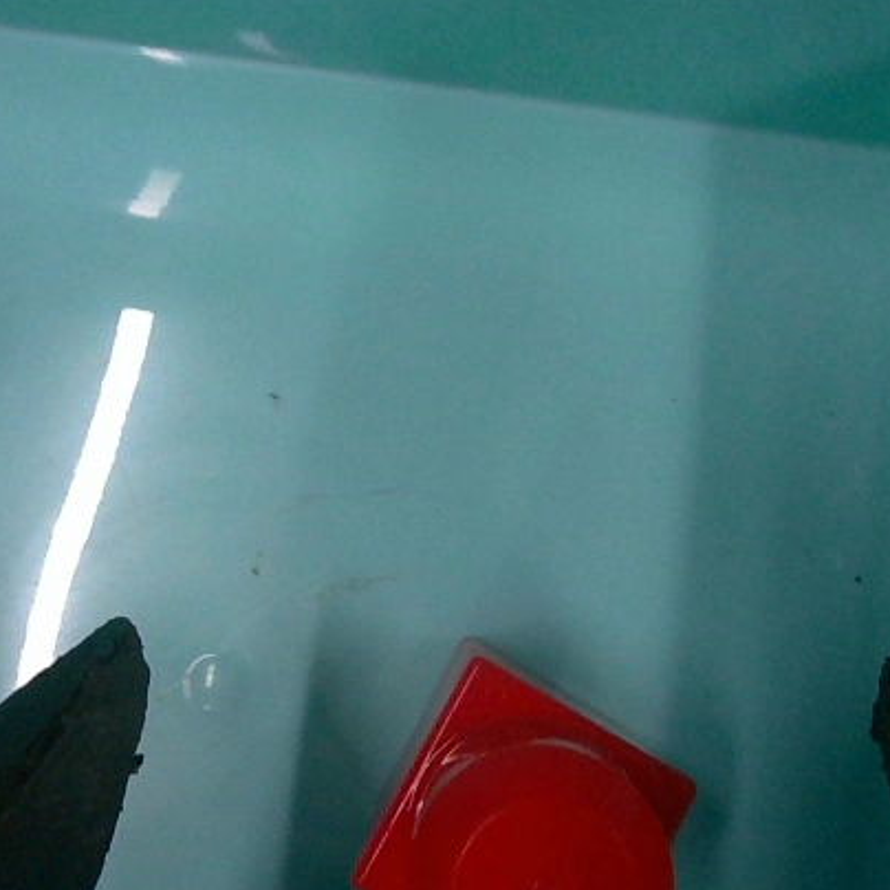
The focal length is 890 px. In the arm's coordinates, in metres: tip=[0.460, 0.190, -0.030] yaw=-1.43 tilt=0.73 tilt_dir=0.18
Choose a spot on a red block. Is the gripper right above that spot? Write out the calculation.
Red block: pixel (525, 842)
Going straight down, the gripper lands at: (497, 655)
Offset right in the image ≈ 0.002 m
Offset up in the image ≈ -0.017 m
Image right, in the arm's axes = (cos(yaw), sin(yaw)) = (cos(-1.43), sin(-1.43)) = (0.140, -0.990)
Image up, in the arm's axes = (-sin(yaw), cos(yaw)) = (0.990, 0.140)
Move = offset right × image right + offset up × image up = 0.002 × (0.140, -0.990) + (-0.017) × (0.990, 0.140) = (-0.017, -0.004) m
Goal = tip + move = (0.460, 0.190) + (-0.017, -0.004) = (0.443, 0.186) m
Distance to move = √((-0.017)² + (-0.004)²) = 0.017 m
Lined up (within 0.02 m)? 0.017 < 0.02, so yes
